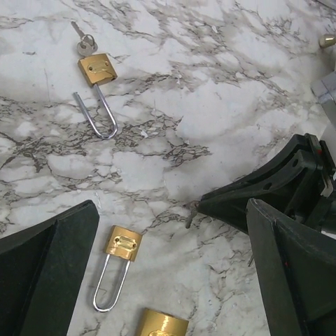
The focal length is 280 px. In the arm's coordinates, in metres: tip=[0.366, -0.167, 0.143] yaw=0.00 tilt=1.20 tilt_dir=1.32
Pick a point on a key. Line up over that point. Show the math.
Key: at (82, 43)
Spot straight below the gripper: (100, 221)
Offset right in the picture ≈ -0.034 m
Offset up in the picture ≈ 0.172 m
Picture right, in the arm's axes = (cos(yaw), sin(yaw)) = (cos(0.00), sin(0.00)) = (1.000, 0.000)
Picture up, in the arm's axes = (-sin(yaw), cos(yaw)) = (0.000, 1.000)
Move = offset right * picture right + offset up * picture up = -0.034 * (1.000, 0.000) + 0.172 * (0.000, 1.000) = (-0.034, 0.172) m
Goal = tip + move = (0.366, -0.167) + (-0.034, 0.172) = (0.332, 0.005) m
Distance to move = sqrt((-0.034)^2 + 0.172^2) = 0.175 m
Lined up to begin with (within 0.02 m)? 0.175 >= 0.02, so no
